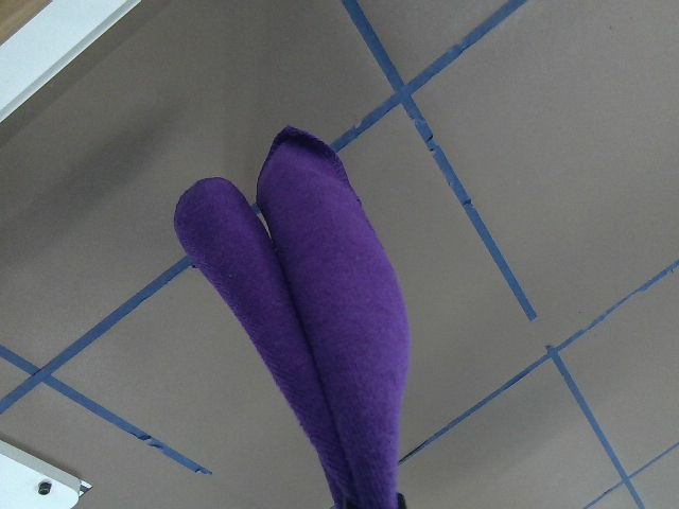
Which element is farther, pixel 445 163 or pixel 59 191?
pixel 445 163

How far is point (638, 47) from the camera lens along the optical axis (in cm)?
45.2

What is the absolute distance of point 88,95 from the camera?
13.66 inches

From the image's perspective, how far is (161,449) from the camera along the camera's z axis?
0.52 m

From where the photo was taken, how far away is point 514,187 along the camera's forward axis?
487 millimetres

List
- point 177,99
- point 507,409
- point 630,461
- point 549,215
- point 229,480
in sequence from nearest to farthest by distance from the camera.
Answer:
1. point 177,99
2. point 549,215
3. point 229,480
4. point 507,409
5. point 630,461

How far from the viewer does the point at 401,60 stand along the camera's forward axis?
0.40 meters

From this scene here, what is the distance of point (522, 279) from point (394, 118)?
250 mm

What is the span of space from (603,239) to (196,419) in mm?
485

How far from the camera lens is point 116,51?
33.9 cm

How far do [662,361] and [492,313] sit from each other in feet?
1.08

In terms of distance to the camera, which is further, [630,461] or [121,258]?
[630,461]

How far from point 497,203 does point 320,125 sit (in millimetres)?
200

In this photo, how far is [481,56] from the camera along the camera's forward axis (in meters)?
0.41

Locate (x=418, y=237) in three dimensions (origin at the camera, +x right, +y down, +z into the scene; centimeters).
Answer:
(7.7, -2.0, 48.4)

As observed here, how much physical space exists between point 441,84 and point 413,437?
430 mm

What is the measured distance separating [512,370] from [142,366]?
1.421 feet

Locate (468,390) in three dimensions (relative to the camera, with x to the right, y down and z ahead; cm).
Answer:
(15.9, 16.6, 61.3)

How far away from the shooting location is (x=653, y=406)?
753 mm

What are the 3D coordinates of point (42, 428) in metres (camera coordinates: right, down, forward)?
(-0.282, 0.163, 0.466)

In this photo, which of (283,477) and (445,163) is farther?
(283,477)

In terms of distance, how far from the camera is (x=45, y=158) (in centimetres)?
35.8

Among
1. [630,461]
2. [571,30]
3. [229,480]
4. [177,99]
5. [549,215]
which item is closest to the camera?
[177,99]
